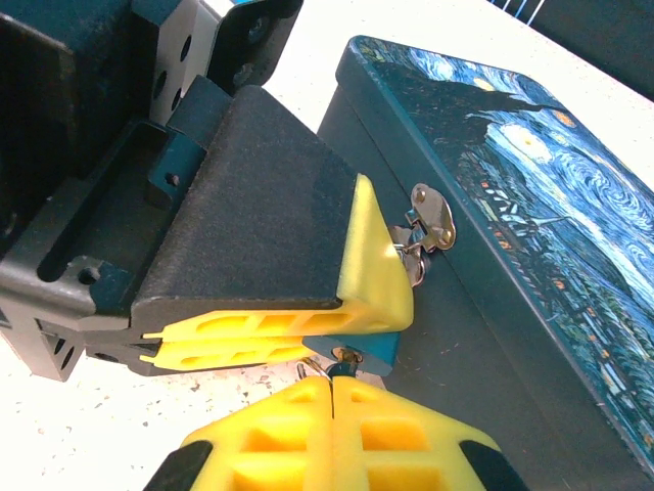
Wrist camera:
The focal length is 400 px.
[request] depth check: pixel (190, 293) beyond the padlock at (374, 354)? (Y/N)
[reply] N
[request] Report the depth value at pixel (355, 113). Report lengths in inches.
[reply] around 6.1in
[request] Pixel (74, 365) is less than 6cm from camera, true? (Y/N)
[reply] N
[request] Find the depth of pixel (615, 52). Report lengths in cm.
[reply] around 43.1cm
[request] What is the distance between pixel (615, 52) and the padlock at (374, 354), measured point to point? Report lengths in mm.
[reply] around 506mm
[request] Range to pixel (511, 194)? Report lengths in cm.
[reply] around 12.5cm
